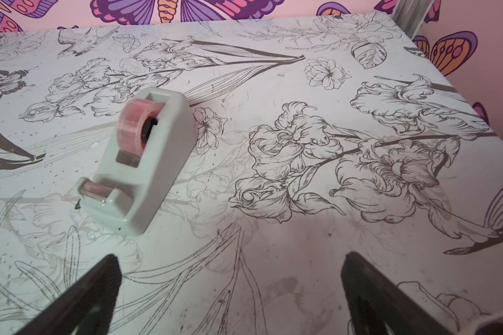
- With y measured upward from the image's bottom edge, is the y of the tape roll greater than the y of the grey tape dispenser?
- yes
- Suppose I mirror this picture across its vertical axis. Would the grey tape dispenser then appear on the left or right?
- right
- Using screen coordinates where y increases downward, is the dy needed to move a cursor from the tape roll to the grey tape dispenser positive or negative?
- positive
